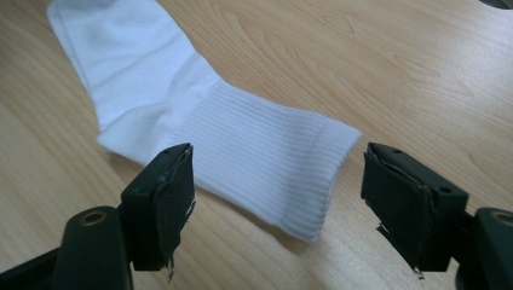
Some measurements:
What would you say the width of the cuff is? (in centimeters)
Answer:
6.9cm
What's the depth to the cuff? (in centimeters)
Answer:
15.6cm
